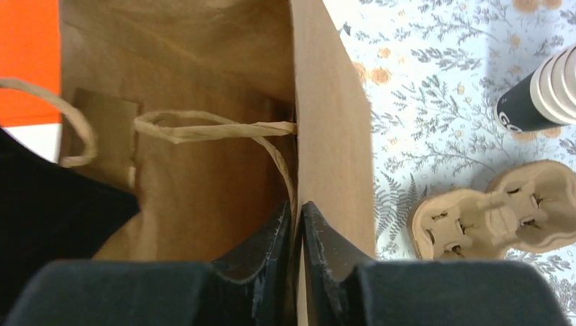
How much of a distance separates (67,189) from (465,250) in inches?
16.97

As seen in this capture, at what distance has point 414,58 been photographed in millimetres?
475

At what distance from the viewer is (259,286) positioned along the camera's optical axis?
0.068m

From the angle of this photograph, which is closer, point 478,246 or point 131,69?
point 131,69

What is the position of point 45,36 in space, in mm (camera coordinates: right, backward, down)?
(-323, -432, -169)

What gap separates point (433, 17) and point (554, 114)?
0.232 m

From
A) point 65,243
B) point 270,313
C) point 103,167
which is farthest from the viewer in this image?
point 103,167

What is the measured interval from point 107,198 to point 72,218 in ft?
0.074

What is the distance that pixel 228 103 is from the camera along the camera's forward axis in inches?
10.18

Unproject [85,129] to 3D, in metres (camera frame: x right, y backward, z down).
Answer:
(-0.107, -0.170, -0.018)

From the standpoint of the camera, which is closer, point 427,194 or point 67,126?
point 67,126

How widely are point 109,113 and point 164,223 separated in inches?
3.02

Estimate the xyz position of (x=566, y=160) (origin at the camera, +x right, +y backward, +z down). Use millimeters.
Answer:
(405, -442, -4)

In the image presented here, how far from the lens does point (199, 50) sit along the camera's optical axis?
0.716 ft

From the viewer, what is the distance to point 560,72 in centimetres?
32.1

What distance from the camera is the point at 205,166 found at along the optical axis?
0.790 feet

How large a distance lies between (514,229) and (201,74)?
1.292ft

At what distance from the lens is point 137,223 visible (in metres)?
0.198

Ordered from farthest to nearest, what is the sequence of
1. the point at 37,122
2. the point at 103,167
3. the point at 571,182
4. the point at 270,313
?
the point at 37,122
the point at 571,182
the point at 103,167
the point at 270,313

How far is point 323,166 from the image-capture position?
163 millimetres

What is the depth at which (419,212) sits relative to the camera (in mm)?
379

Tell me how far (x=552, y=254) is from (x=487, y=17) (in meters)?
0.362

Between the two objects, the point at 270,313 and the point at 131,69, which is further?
the point at 131,69
